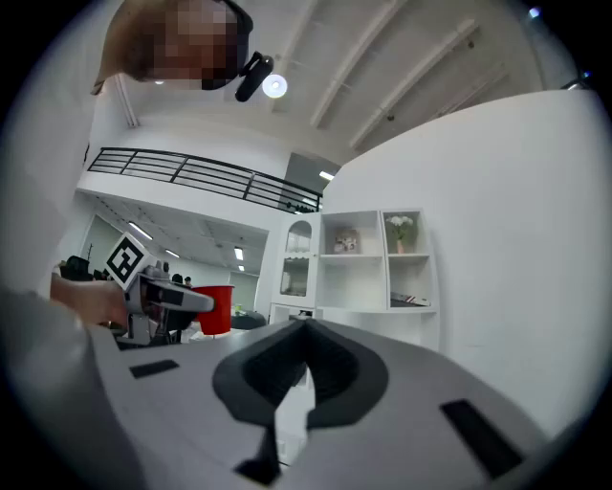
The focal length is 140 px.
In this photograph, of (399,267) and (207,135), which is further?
(207,135)

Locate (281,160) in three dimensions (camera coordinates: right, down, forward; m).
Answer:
(-0.654, -2.183, 3.383)

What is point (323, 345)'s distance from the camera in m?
0.082

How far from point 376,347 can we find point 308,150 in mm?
4160

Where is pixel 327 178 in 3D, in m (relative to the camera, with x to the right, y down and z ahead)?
(0.582, -1.888, 3.862)

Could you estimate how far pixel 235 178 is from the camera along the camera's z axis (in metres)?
2.717

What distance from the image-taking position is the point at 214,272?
523.3 cm

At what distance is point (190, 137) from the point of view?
257.1 centimetres

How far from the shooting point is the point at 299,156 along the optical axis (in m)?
3.770

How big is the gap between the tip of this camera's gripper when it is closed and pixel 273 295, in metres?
0.877

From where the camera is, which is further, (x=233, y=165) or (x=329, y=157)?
(x=329, y=157)

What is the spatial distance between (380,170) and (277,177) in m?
2.359

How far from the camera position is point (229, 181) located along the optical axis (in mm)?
2593

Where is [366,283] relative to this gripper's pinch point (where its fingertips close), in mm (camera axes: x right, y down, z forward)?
(437, 226, 871)

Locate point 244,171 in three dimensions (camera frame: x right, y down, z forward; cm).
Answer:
(-136.1, -159.0, 279.8)

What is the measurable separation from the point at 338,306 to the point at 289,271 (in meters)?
0.437

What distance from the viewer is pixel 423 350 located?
0.165ft

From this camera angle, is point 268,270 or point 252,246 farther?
point 252,246

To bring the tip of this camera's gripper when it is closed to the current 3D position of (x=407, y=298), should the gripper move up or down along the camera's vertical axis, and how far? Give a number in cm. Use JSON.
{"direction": "down", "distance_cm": 24.8}

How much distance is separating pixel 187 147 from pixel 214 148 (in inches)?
27.02

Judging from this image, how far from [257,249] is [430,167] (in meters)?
3.430

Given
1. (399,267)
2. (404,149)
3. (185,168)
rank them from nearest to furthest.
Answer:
(399,267), (404,149), (185,168)

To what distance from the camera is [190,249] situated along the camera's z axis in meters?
3.988

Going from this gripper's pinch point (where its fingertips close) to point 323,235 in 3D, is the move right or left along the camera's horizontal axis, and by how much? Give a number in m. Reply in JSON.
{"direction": "right", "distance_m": 0.131}

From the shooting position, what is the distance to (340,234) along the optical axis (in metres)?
1.121

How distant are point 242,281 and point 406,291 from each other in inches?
218.35

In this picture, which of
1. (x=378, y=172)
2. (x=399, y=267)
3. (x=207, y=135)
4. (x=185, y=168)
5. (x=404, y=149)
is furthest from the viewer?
(x=207, y=135)
